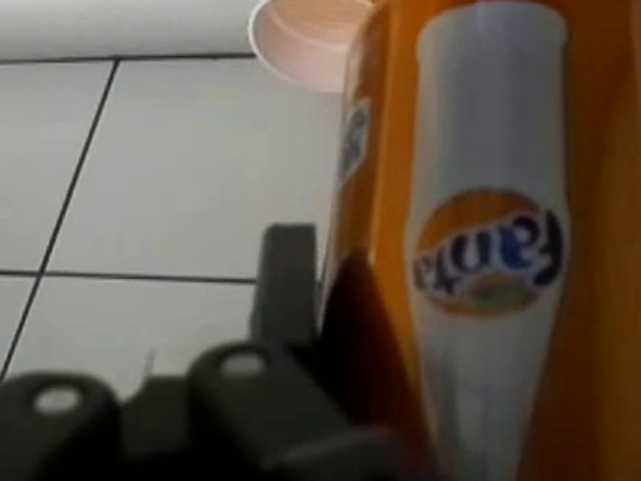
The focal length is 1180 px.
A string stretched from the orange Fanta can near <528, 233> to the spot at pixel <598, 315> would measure 12 mm.
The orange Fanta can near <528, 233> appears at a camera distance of 133 mm.
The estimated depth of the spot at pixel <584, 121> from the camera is 142 mm.
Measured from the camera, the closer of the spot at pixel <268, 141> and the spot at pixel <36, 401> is the spot at pixel <36, 401>.
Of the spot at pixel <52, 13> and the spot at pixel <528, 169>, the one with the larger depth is the spot at pixel <52, 13>.
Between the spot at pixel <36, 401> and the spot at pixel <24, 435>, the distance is 5 mm.
